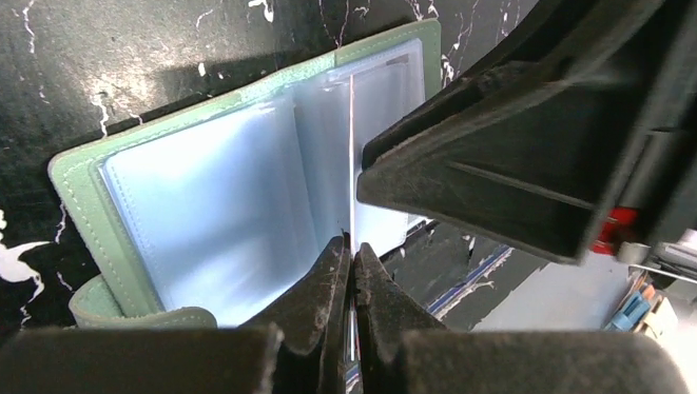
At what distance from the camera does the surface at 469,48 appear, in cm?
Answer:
approx. 23.3 cm
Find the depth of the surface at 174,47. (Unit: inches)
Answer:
approx. 5.3 in
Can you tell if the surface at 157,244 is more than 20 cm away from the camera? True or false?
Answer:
false
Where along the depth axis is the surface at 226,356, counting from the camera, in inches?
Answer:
approx. 1.3 in
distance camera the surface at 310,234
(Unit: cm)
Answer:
approx. 18.7 cm
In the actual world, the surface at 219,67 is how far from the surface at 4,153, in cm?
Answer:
approx. 6.3 cm
